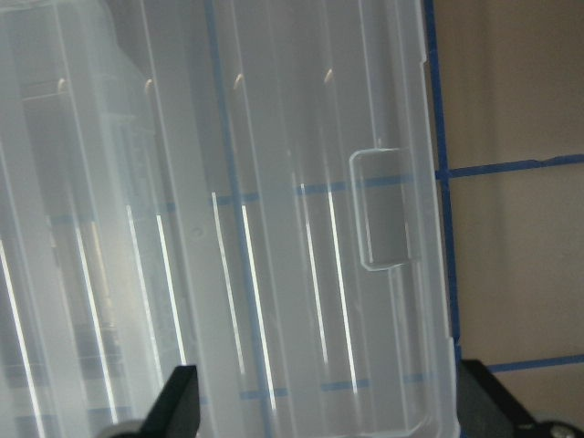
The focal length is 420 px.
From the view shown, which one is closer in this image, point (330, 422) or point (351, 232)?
point (351, 232)

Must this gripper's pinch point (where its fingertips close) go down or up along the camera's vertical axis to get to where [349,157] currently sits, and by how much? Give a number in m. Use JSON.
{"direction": "up", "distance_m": 0.127}

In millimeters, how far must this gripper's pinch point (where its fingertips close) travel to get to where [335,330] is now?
354

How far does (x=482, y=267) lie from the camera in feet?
1.61

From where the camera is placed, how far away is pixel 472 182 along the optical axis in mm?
478

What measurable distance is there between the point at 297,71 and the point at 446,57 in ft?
0.54

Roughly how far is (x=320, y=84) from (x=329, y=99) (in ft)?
0.06

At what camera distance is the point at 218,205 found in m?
0.49

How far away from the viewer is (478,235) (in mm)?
486

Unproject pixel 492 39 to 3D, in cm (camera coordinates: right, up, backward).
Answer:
(21.5, 19.4, -45.8)

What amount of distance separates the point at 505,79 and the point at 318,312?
334 mm

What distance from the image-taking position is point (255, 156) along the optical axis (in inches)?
18.83

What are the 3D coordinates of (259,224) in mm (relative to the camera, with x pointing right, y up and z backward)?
(-40, -6, -489)

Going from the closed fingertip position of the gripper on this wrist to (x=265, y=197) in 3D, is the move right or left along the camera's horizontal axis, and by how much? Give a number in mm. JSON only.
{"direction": "left", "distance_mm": 44}

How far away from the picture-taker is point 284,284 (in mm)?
498

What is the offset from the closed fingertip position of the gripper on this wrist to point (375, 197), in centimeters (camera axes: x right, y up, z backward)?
(8.1, 8.2, -32.2)

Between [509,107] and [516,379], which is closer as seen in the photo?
[509,107]

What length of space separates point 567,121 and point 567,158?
4.0cm

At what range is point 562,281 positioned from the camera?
0.49m

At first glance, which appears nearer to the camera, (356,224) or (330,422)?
(356,224)

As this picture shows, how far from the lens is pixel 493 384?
12.6cm

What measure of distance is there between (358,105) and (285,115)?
0.08 meters

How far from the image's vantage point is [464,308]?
0.50m

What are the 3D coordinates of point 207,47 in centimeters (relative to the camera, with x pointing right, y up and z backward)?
(-9.4, 18.7, -46.3)
